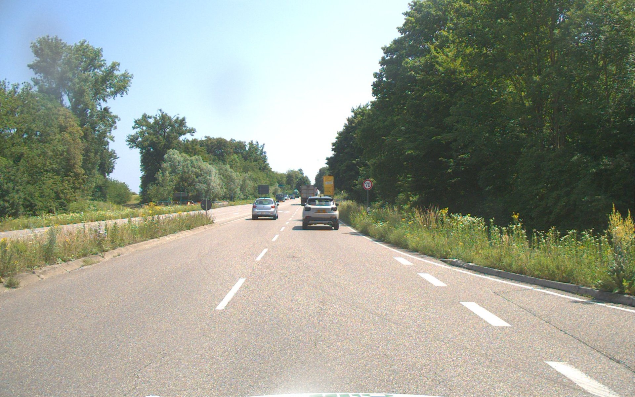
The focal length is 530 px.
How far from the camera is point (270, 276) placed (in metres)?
10.6

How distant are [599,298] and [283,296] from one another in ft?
16.6

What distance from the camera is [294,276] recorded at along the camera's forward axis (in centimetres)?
1069

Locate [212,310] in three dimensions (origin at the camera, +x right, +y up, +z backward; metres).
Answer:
(-1.51, -1.50, -7.32)

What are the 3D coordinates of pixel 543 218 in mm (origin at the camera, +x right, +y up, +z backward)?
(8408, -852, -20335)

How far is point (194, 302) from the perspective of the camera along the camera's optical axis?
7943 millimetres

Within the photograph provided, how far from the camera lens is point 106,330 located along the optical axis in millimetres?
6193

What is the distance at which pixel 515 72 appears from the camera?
2124 centimetres

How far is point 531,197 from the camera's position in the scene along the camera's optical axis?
2045 centimetres

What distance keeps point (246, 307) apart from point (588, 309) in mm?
5014

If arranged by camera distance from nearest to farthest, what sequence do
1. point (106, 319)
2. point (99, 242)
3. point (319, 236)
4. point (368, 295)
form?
point (106, 319) < point (368, 295) < point (99, 242) < point (319, 236)

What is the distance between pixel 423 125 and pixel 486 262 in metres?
19.9

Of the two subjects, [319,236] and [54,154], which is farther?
[54,154]

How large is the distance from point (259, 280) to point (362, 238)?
1096cm

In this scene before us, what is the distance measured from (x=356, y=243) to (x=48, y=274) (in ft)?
34.7

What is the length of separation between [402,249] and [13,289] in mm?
10867

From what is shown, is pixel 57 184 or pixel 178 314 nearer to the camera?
pixel 178 314

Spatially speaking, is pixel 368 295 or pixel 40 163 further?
pixel 40 163

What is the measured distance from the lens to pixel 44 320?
263 inches

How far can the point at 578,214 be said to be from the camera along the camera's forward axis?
18.7 metres

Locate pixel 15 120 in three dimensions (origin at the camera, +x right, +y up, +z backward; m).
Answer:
(-32.44, 7.49, -56.28)

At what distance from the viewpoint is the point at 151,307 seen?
749 centimetres

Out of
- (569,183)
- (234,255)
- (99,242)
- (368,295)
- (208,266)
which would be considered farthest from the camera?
(569,183)
